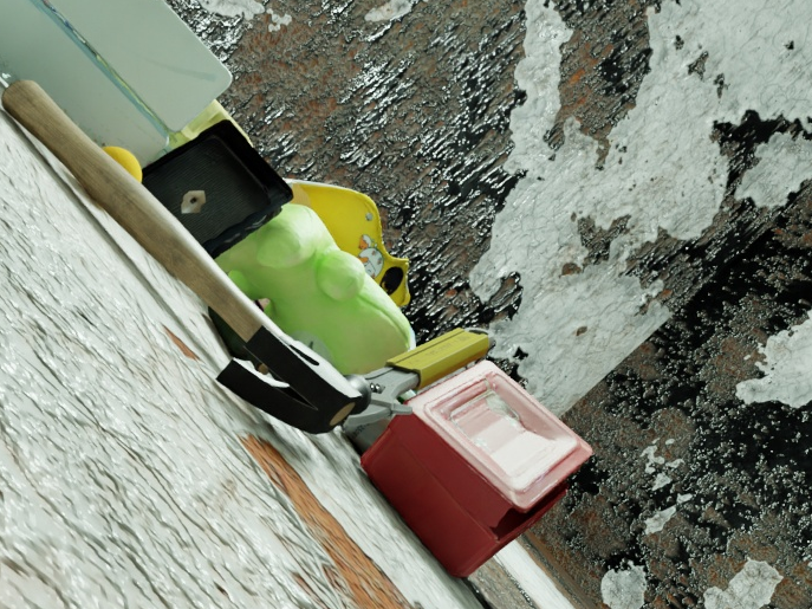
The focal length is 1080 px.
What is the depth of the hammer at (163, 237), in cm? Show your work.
Edge pixels: (1, 97), (344, 420)
True span parallel to the image plane ~ 29.4 cm
Span in the image = sqrt((344 - 1)**2 + (420 - 97)**2) = 471 px
Depth = focal length * true span / span in the image = 1080 * 29.4 / 471 = 67.4 cm
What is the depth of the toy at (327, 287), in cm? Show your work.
Edge pixels: (258, 229), (383, 365)
True span parallel to the image plane ~ 15.7 cm
Span in the image = sqrt((383 - 258)**2 + (365 - 229)**2) = 185 px
Depth = focal length * true span / span in the image = 1080 * 15.7 / 185 = 91.7 cm
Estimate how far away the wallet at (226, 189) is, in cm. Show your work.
Edge pixels: (178, 146), (254, 231)
True span parallel to the image plane ~ 8.7 cm
Span in the image = sqrt((254 - 178)**2 + (231 - 146)**2) = 114 px
Depth = focal length * true span / span in the image = 1080 * 8.7 / 114 = 82.4 cm
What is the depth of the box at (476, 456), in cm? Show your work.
Edge pixels: (404, 521), (541, 403)
True span parallel to the image plane ~ 14.4 cm
Span in the image = sqrt((541 - 404)**2 + (521 - 403)**2) = 181 px
Depth = focal length * true span / span in the image = 1080 * 14.4 / 181 = 85.9 cm
